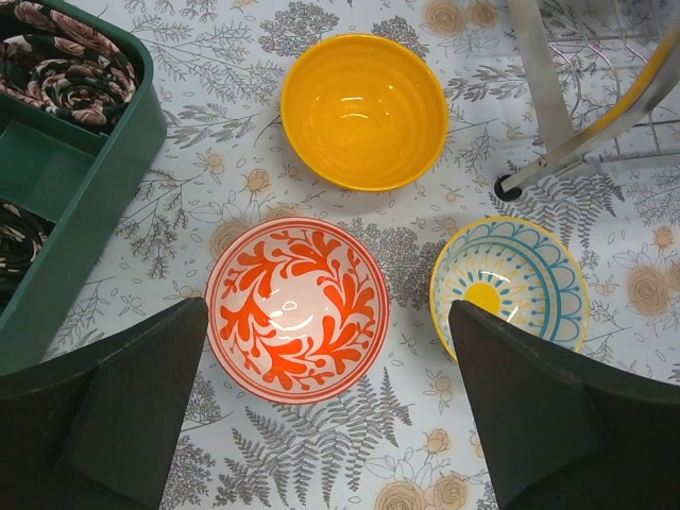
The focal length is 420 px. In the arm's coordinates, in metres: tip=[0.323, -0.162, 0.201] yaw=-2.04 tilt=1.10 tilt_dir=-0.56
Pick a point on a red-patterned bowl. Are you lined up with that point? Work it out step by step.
Red-patterned bowl: at (295, 292)
Where the gripper would land if lowered straight down: (293, 328)
Error right in the picture ≈ 0.000 m
Error up in the picture ≈ 0.026 m
Picture right, in the arm's axes = (cos(yaw), sin(yaw)) = (cos(-2.04), sin(-2.04)) = (-0.452, -0.892)
Picture up, in the arm's axes = (-sin(yaw), cos(yaw)) = (0.892, -0.452)
Move = error right × picture right + error up × picture up = 0.000 × (-0.452, -0.892) + 0.026 × (0.892, -0.452) = (0.023, -0.012) m
Goal = tip + move = (0.323, -0.162) + (0.023, -0.012) = (0.346, -0.174) m
Length of the move = √(0.023² + (-0.012)²) = 0.026 m
Lined up (within 0.02 m)? 0.026 ≥ 0.02, so no
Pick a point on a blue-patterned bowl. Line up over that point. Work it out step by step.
Blue-patterned bowl: at (504, 265)
Where the gripper would land if lowered straight down: (293, 328)
Error right in the picture ≈ 0.169 m
Error up in the picture ≈ 0.053 m
Picture right, in the arm's axes = (cos(yaw), sin(yaw)) = (cos(-2.04), sin(-2.04)) = (-0.452, -0.892)
Picture up, in the arm's axes = (-sin(yaw), cos(yaw)) = (0.892, -0.452)
Move = error right × picture right + error up × picture up = 0.169 × (-0.452, -0.892) + 0.053 × (0.892, -0.452) = (-0.029, -0.175) m
Goal = tip + move = (0.323, -0.162) + (-0.029, -0.175) = (0.294, -0.337) m
Length of the move = √((-0.029)² + (-0.175)²) = 0.177 m
Lined up already (within 0.02 m)? 0.177 ≥ 0.02, so no
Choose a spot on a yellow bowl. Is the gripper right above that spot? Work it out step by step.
Yellow bowl: at (364, 112)
Where the gripper would land if lowered straight down: (293, 328)
Error right in the picture ≈ 0.054 m
Error up in the picture ≈ 0.178 m
Picture right, in the arm's axes = (cos(yaw), sin(yaw)) = (cos(-2.04), sin(-2.04)) = (-0.452, -0.892)
Picture up, in the arm's axes = (-sin(yaw), cos(yaw)) = (0.892, -0.452)
Move = error right × picture right + error up × picture up = 0.054 × (-0.452, -0.892) + 0.178 × (0.892, -0.452) = (0.134, -0.129) m
Goal = tip + move = (0.323, -0.162) + (0.134, -0.129) = (0.457, -0.291) m
Length of the move = √(0.134² + (-0.129)²) = 0.186 m
Lined up (within 0.02 m)? 0.186 ≥ 0.02, so no
